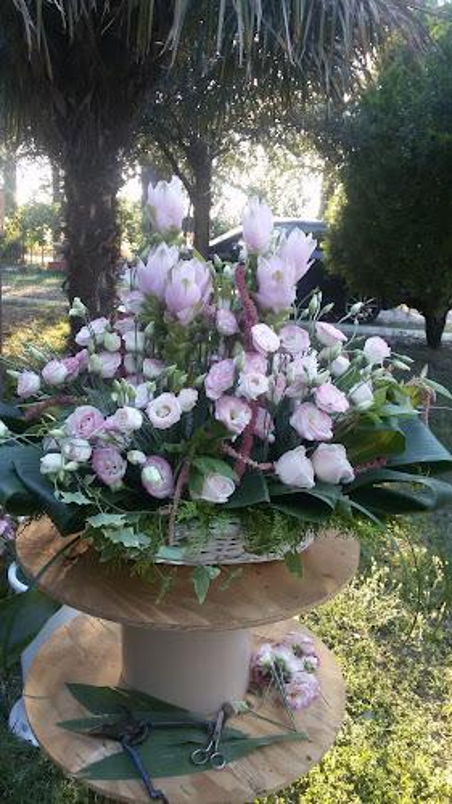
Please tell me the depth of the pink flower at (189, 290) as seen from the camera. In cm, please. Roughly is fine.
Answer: 207 cm.
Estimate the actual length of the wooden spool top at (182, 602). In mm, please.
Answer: 650 mm.
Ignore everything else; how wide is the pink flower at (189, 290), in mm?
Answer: 82 mm.
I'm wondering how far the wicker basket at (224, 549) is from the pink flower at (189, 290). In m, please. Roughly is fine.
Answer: 0.51 m.
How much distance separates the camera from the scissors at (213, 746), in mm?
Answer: 2305 mm.
